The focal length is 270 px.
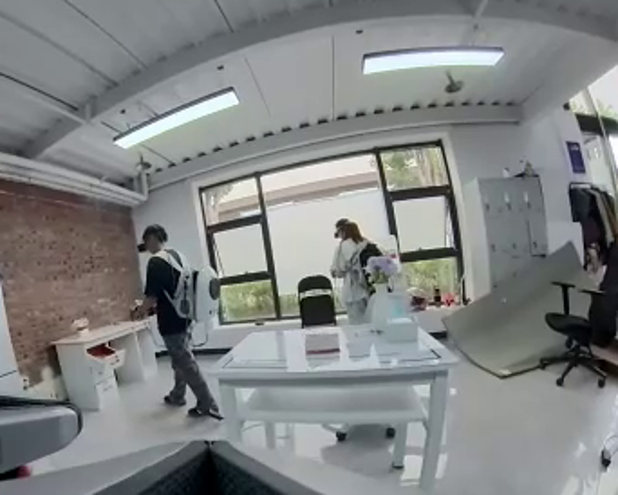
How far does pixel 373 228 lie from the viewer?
404.4 centimetres

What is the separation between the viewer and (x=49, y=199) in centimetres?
228.6

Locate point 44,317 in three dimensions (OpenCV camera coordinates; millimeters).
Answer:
(-2670, 601, 1895)

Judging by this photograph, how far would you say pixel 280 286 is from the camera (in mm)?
4054

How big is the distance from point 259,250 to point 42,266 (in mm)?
2897

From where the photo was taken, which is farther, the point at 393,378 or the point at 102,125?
the point at 102,125

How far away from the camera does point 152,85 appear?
73.23 inches

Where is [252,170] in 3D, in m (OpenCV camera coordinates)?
(-0.782, -1.140, 4.046)

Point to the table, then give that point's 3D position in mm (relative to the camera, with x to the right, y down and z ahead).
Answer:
(342, 356), at (128, 364, 922)

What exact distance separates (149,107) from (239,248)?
2325mm

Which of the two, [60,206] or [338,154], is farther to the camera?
[338,154]

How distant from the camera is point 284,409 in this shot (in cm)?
93.2

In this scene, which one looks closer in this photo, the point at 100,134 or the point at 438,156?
the point at 100,134

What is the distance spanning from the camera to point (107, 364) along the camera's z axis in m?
1.969

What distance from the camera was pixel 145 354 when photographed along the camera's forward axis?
283.7 centimetres

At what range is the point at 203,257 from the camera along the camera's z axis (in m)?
3.824

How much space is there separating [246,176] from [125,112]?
2.069m

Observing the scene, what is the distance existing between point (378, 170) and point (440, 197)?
926mm
